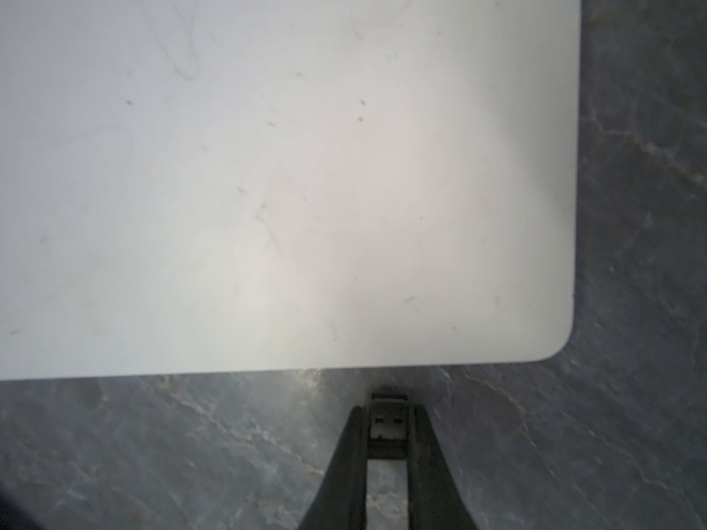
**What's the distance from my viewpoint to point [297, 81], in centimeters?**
Approximately 7.6 centimeters.

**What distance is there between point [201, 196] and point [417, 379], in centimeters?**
I get 8.2 centimeters.

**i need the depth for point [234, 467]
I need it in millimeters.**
Its depth is about 111 millimeters.

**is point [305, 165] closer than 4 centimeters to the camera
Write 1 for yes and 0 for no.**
0

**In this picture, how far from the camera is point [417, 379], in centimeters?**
9.6 centimeters.

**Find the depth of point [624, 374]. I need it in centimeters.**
That's 8.6 centimeters.

